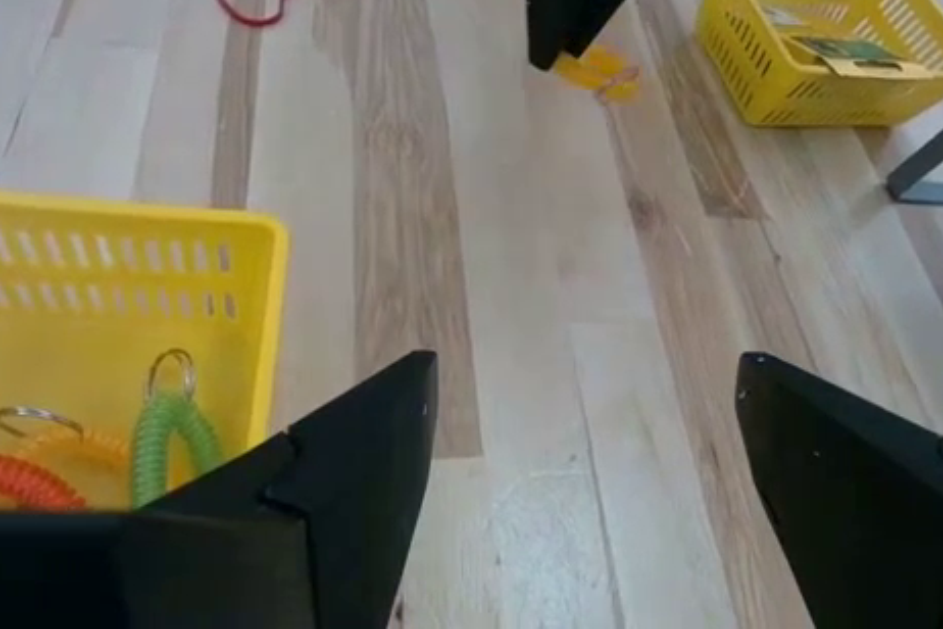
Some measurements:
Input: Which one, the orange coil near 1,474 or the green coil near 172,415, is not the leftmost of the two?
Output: the green coil
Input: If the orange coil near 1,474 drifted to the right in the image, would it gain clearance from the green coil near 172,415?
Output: no
